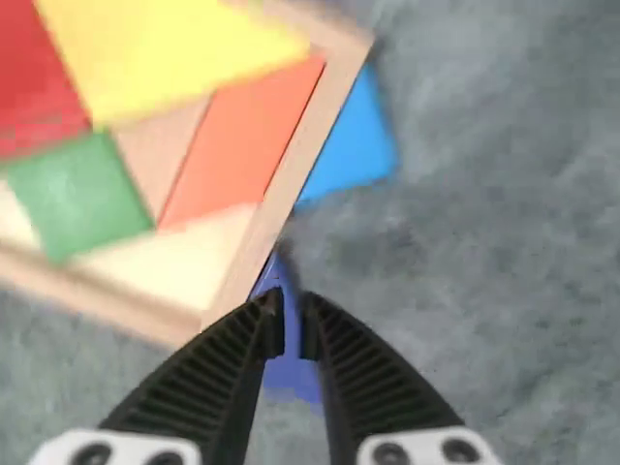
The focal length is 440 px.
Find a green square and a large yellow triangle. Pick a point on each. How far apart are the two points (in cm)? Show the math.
Green square: pixel (76, 191), depth ≈ 13.5 cm
Large yellow triangle: pixel (139, 57), depth ≈ 12.6 cm
Difference in the image plane ≈ 4.4 cm
Depth difference = 13.5 − 12.6 = 0.9 cm
Distance = √(difference in the image plane² + depth difference²) = √(4.4² + 0.9²) = 4.5 cm
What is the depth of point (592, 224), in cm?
15.3
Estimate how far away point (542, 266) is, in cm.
15.7
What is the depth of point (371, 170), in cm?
13.7
